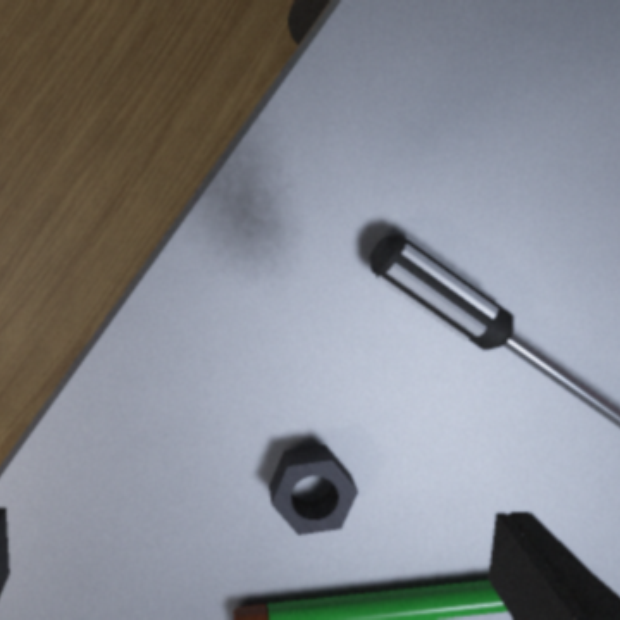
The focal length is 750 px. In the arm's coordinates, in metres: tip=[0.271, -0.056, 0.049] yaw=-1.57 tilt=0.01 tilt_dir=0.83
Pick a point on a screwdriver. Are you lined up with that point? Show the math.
Screwdriver: at (481, 321)
Spot straight below the gripper: (233, 363)
Offset right in the picture ≈ 0.076 m
Offset up in the picture ≈ 0.020 m
Picture right, in the arm's axes = (cos(yaw), sin(yaw)) = (cos(-1.57), sin(-1.57)) = (0.001, -1.000)
Picture up, in the arm's axes = (-sin(yaw), cos(yaw)) = (1.000, 0.001)
Move = offset right × picture right + offset up × picture up = 0.076 × (0.001, -1.000) + 0.020 × (1.000, 0.001) = (0.020, -0.076) m
New position = tip + move = (0.271, -0.056) + (0.020, -0.076) = (0.291, -0.132) m
Distance to move = √(0.020² + (-0.076)²) = 0.079 m
Lined up (within 0.02 m)? 0.079 ≥ 0.02, so no
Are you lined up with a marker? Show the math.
Marker: at (386, 605)
Spot straight below the gripper: (233, 363)
Offset right in the picture ≈ 0.056 m
Offset up in the picture ≈ -0.086 m
Picture right, in the arm's axes = (cos(yaw), sin(yaw)) = (cos(-1.57), sin(-1.57)) = (0.001, -1.000)
Picture up, in the arm's axes = (-sin(yaw), cos(yaw)) = (1.000, 0.001)
Move = offset right × picture right + offset up × picture up = 0.056 × (0.001, -1.000) + (-0.086) × (1.000, 0.001) = (-0.086, -0.056) m
New position = tip + move = (0.271, -0.056) + (-0.086, -0.056) = (0.185, -0.112) m
Distance to move = √((-0.086)² + (-0.056)²) = 0.103 m
Lined up (within 0.02 m)? 0.103 ≥ 0.02, so no
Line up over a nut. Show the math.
Nut: at (321, 508)
Spot straight below the gripper: (233, 363)
Offset right in the picture ≈ 0.031 m
Offset up in the picture ≈ -0.050 m
Picture right, in the arm's axes = (cos(yaw), sin(yaw)) = (cos(-1.57), sin(-1.57)) = (0.001, -1.000)
Picture up, in the arm's axes = (-sin(yaw), cos(yaw)) = (1.000, 0.001)
Move = offset right × picture right + offset up × picture up = 0.031 × (0.001, -1.000) + (-0.050) × (1.000, 0.001) = (-0.050, -0.031) m
New position = tip + move = (0.271, -0.056) + (-0.050, -0.031) = (0.221, -0.087) m
Distance to move = √((-0.050)² + (-0.031)²) = 0.059 m
Lined up before the move (within 0.02 m)? 0.059 ≥ 0.02, so no
